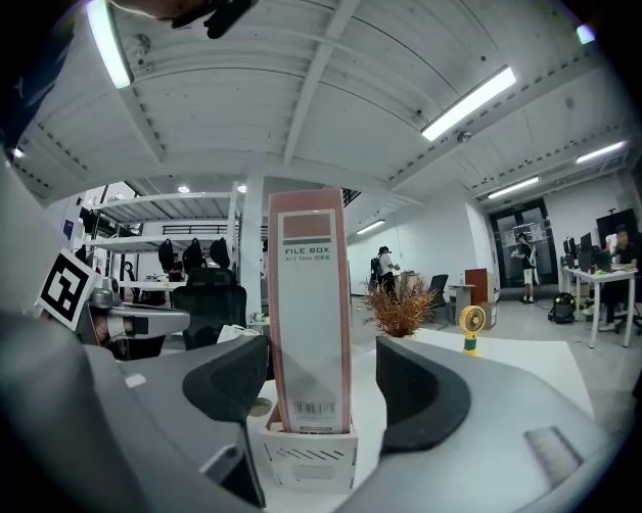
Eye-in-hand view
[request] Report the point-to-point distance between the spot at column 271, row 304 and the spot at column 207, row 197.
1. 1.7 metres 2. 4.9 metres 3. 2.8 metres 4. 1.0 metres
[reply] 1
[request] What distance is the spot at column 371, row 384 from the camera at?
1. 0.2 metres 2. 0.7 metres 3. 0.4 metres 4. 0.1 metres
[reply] 3
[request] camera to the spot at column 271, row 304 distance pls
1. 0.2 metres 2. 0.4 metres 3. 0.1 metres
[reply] 3
